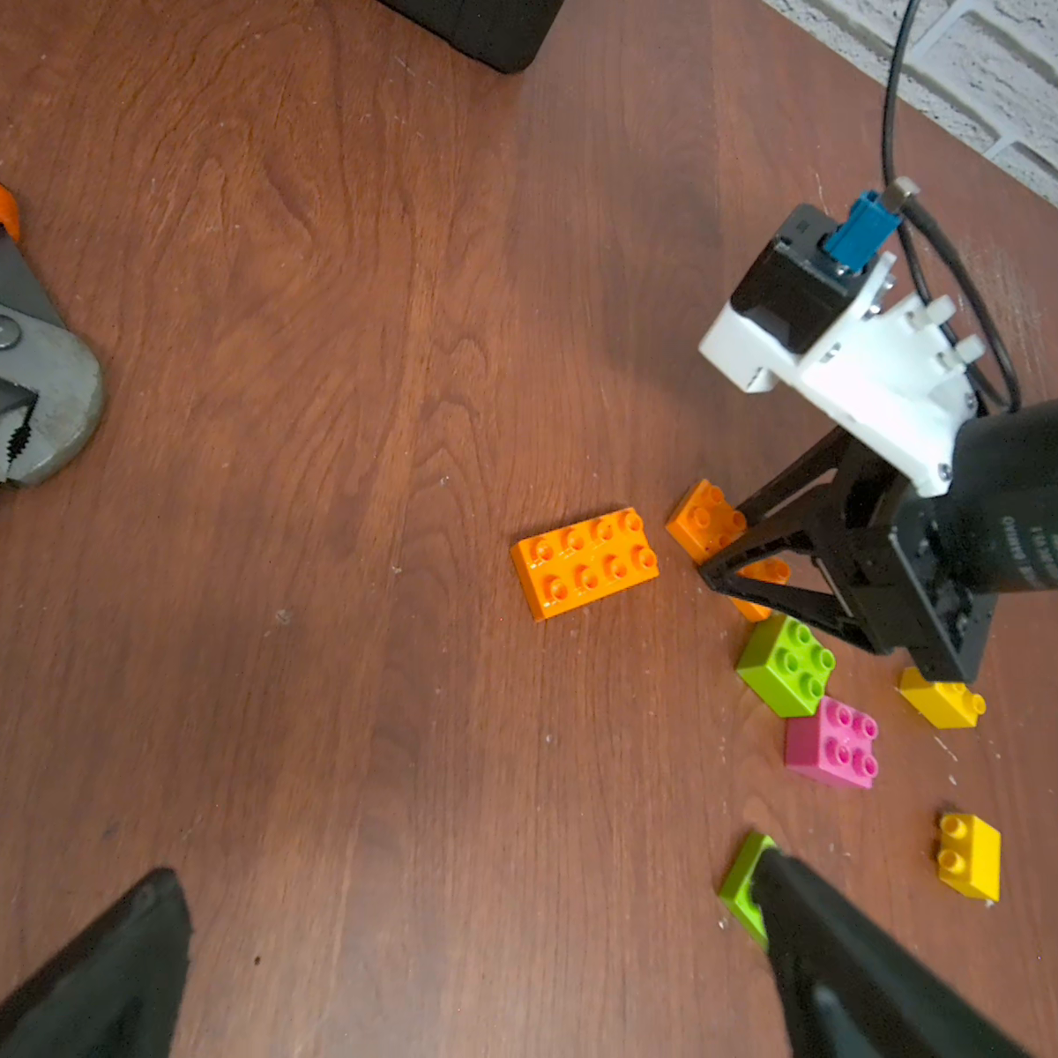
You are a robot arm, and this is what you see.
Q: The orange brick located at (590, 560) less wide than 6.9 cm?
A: yep
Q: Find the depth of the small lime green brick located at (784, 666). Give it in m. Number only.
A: 0.269
